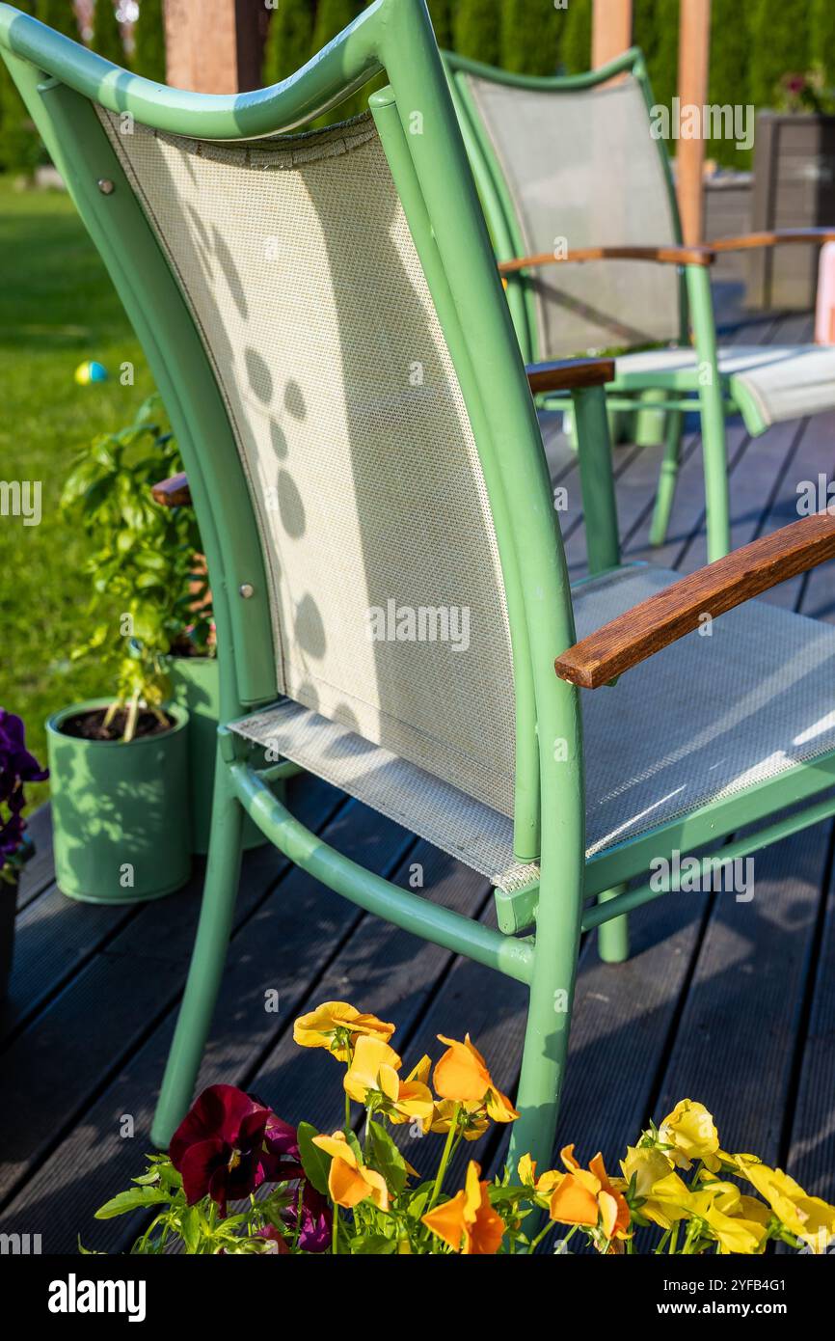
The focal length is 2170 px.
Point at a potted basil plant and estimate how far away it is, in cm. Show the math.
Pixel: (140, 710)
Edge pixels: (120, 903), (144, 408)
Size in pixels = √((144 - 120)² + (903 - 408)²) = 496 px
Physical size ≈ 48.0 cm
Depth = focal length · physical size / size in pixels = 2170 · 48.0 / 496 = 210.0 cm
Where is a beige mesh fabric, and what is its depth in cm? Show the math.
Pixel: (346, 440)
Edge pixels: (244, 145), (501, 810)
Size in pixels = √((501 - 244)² + (810 - 145)²) = 713 px
Physical size ≈ 49.6 cm
Depth = focal length · physical size / size in pixels = 2170 · 49.6 / 713 = 151.0 cm
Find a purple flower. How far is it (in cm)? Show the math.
Pixel: (232, 1147)
Edge pixels: (171, 1148), (298, 1147)
Size in pixels = √((298 - 171)² + (1148 - 1147)²) = 127 px
Physical size ≈ 7.8 cm
Depth = focal length · physical size / size in pixels = 2170 · 7.8 / 127 = 133.3 cm
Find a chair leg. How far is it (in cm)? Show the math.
Pixel: (202, 960)
Edge pixels: (165, 1148), (219, 753)
Size in pixels = √((219 - 165)² + (1148 - 753)²) = 399 px
Physical size ≈ 32.8 cm
Depth = focal length · physical size / size in pixels = 2170 · 32.8 / 399 = 178.4 cm
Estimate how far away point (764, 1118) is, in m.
1.788
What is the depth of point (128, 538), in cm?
207.4
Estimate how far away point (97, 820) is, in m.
2.096
